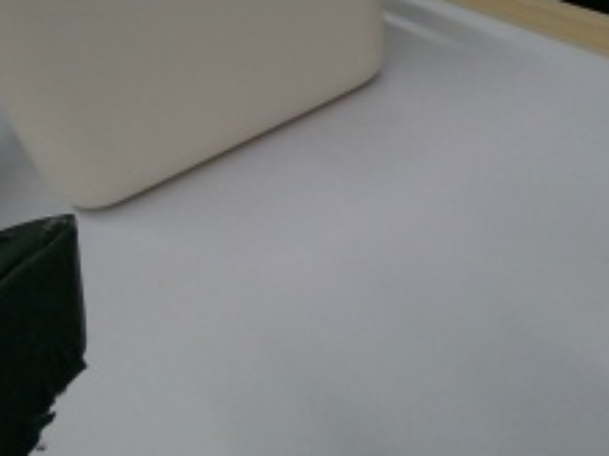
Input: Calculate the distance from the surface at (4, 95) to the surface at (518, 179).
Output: Around 0.269 meters.
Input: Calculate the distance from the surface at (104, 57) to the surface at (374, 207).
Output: Around 0.159 meters.
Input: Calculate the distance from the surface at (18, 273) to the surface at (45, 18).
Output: Around 0.242 meters.
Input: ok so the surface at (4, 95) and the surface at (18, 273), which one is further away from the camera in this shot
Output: The surface at (4, 95).
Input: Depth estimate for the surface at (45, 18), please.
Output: Around 0.275 meters.
